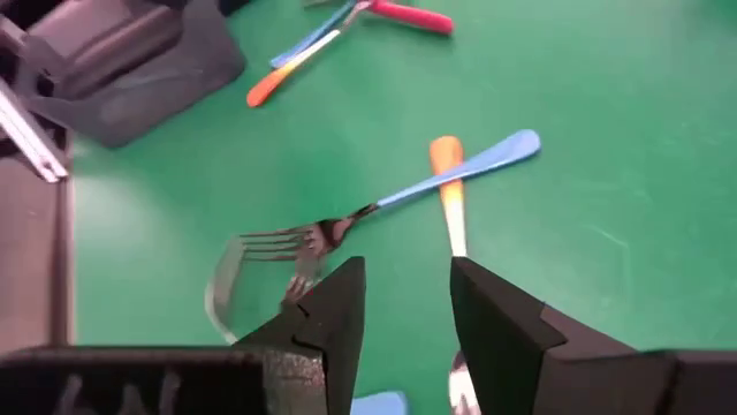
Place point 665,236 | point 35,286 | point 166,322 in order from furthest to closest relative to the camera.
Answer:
point 35,286 > point 166,322 > point 665,236

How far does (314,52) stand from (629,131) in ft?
0.944

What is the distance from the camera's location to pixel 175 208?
1.083 ft

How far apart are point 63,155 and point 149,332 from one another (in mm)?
268

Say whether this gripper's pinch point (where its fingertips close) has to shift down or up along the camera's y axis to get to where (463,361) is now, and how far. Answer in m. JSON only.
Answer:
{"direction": "down", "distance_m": 0.063}

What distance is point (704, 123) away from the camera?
0.746ft

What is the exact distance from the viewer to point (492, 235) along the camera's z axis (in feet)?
0.760

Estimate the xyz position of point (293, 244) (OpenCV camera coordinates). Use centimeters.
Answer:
(-5.8, 2.5, 27.1)

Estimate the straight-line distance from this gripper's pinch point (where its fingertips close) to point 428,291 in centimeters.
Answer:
12.3

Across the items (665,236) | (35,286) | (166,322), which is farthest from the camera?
(35,286)

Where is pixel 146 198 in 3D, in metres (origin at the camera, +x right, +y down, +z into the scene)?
(-0.212, -0.011, 0.347)

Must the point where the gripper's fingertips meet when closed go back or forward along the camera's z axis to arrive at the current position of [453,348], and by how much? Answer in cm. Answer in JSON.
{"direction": "forward", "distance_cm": 9.7}

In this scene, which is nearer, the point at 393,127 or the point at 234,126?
the point at 393,127

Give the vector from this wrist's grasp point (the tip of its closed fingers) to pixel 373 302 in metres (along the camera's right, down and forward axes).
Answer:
(-0.010, 0.039, 0.124)

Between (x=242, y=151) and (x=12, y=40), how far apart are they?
0.291 m

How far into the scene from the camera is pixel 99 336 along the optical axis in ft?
0.924

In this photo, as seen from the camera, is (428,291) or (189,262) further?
(189,262)

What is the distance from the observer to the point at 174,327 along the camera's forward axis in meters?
0.266

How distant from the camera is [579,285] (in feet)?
0.667

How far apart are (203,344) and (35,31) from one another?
1.326ft

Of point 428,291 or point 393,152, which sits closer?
point 428,291

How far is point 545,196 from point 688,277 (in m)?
0.082

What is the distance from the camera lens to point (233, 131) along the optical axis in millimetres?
359

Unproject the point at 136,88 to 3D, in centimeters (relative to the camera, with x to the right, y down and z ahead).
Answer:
(-22.7, -11.7, 35.4)

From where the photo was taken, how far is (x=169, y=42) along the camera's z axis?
0.371 m

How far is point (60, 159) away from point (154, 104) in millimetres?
127

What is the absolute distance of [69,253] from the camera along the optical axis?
1.120 ft
